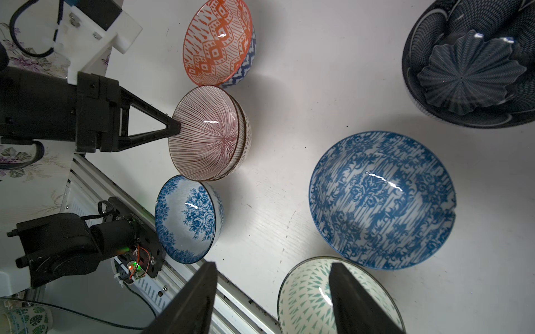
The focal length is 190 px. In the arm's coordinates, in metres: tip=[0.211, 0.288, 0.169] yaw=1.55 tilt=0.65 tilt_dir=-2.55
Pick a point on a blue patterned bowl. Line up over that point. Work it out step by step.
Blue patterned bowl: pixel (381, 193)
Spot straight below the gripper: (319, 214)
Gap right in the image: about 0.069 m
Gap up in the image: about 0.029 m
Image right, in the arm's axes = (cos(yaw), sin(yaw)) = (cos(1.55), sin(1.55)) = (0.021, 1.000)
Image up, in the arm's axes = (-sin(yaw), cos(yaw)) = (-1.000, 0.021)
Move = gap right * image right + gap up * image up = 0.069 * (0.021, 1.000) + 0.029 * (-1.000, 0.021) = (-0.028, 0.070) m
New position = tip + move = (0.211, 0.288) + (-0.028, 0.070) = (0.183, 0.358) m
Length of the move = sqrt((-0.028)^2 + 0.070^2) = 0.075 m
Lined up before moving (within 0.02 m)? 0.075 >= 0.02, so no
